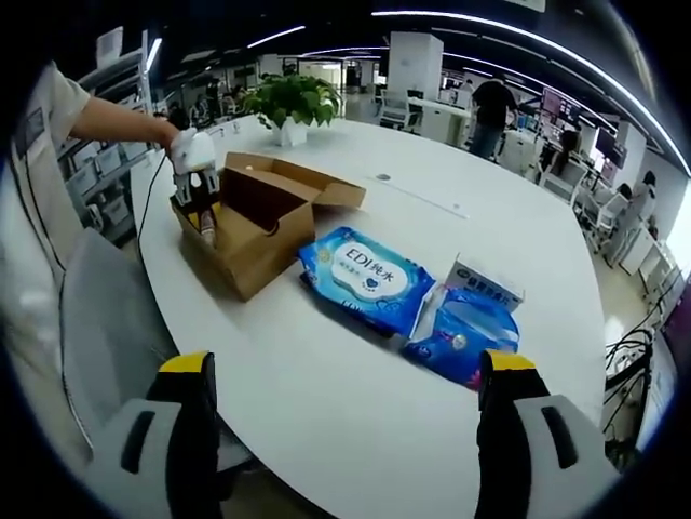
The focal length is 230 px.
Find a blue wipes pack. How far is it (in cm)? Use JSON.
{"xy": [351, 270], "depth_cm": 30.2}
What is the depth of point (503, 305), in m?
0.259
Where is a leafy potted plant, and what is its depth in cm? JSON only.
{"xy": [286, 103], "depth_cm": 64.1}
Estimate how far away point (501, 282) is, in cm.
25.6
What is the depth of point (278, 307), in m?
0.300
